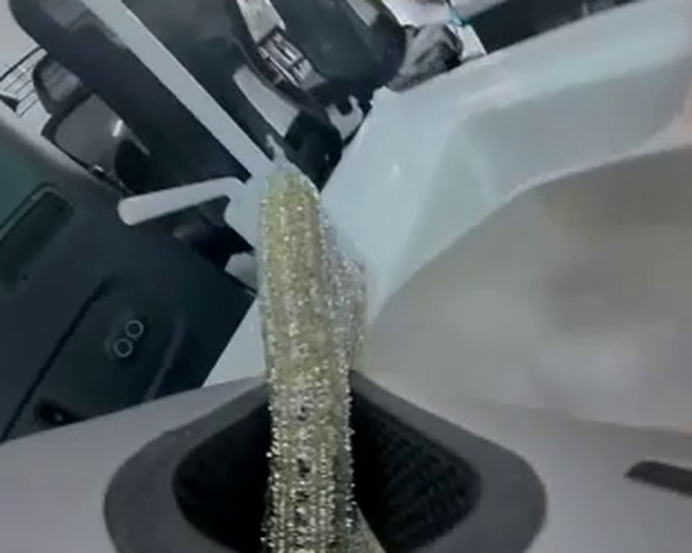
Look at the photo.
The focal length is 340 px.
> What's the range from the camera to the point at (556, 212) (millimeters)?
Estimated at 201 mm.
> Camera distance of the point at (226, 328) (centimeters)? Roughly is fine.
The camera is 47 cm from the point at (226, 328).
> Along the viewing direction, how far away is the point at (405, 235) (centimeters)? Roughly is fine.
27 cm or so.
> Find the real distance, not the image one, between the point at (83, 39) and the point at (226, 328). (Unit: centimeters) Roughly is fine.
Looks like 51 cm.
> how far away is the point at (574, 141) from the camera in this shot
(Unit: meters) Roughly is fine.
Around 0.25 m.
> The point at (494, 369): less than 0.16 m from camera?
no
